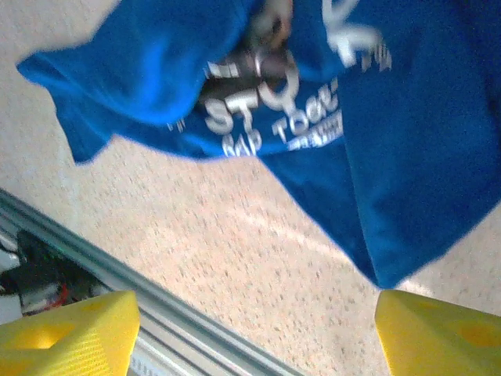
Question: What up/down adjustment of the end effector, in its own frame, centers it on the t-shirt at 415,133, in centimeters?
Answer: 3.0 cm up.

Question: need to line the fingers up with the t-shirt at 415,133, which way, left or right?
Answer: Right.

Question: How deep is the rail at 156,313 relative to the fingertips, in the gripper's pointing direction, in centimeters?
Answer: 20.9 cm.

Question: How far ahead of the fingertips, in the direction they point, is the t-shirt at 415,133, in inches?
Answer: 3.4 in.

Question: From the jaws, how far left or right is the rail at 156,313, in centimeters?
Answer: 12.2 cm to the left.

